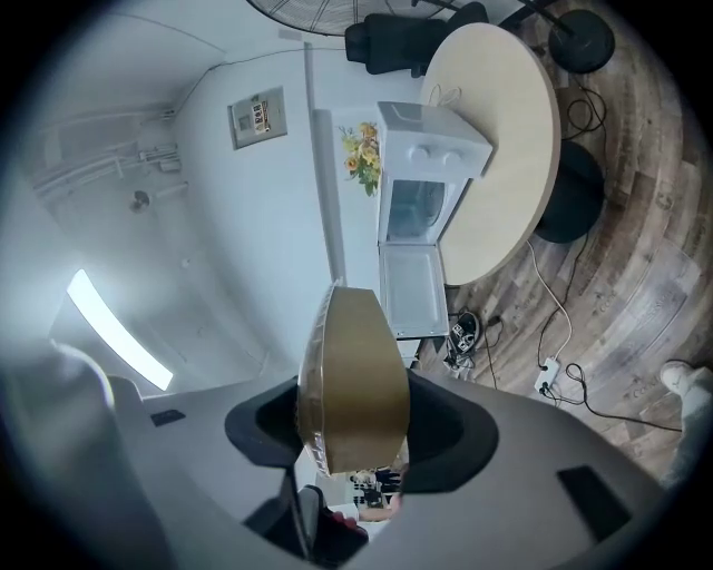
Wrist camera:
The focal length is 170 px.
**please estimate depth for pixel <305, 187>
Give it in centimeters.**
134.1 cm

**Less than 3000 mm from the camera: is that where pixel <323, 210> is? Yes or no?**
yes

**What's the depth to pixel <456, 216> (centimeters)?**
49.4 cm

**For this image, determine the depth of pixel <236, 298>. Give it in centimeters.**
223.0 cm

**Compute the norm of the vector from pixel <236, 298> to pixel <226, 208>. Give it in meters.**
1.380 m

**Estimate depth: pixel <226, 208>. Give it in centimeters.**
142.3 cm

